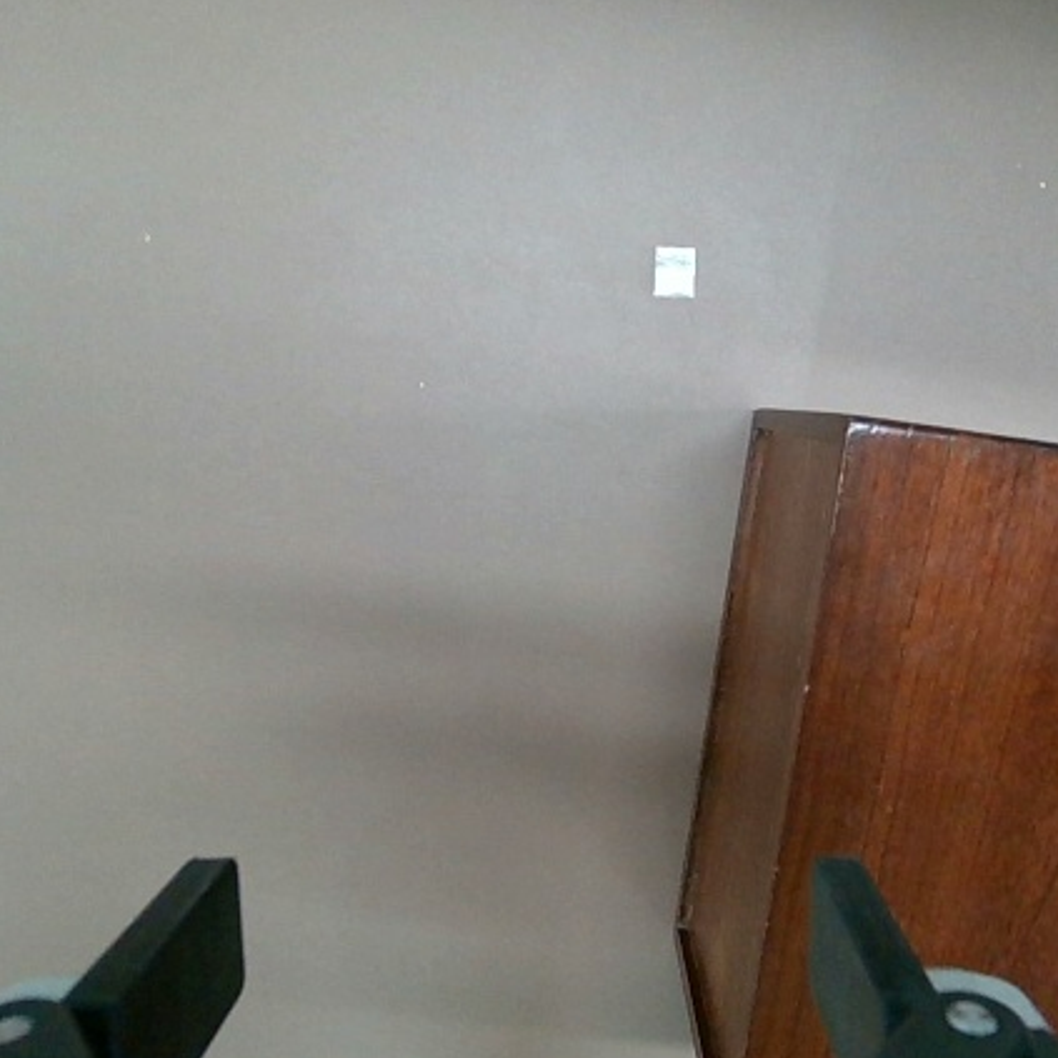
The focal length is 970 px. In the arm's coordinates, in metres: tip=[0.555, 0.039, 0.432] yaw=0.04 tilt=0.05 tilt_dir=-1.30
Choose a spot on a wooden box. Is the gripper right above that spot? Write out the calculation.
Wooden box: at (1056, 681)
Going straight down, the gripper lands at: (563, 518)
Error right in the picture ~ 0.206 m
Error up in the picture ~ -0.044 m
Picture right, in the arm's axes = (cos(yaw), sin(yaw)) = (cos(0.04), sin(0.04)) = (0.999, 0.040)
Picture up, in the arm's axes = (-sin(yaw), cos(yaw)) = (-0.040, 0.999)
Move = error right * picture right + error up * picture up = 0.206 * (0.999, 0.040) + (-0.044) * (-0.040, 0.999) = (0.208, -0.036) m
New position = tip + move = (0.555, 0.039) + (0.208, -0.036) = (0.763, 0.003) m
Length of the move = sqrt(0.208**2 + (-0.036)**2) = 0.211 m
Lined up (within 0.02 m)? 0.211 >= 0.02, so no
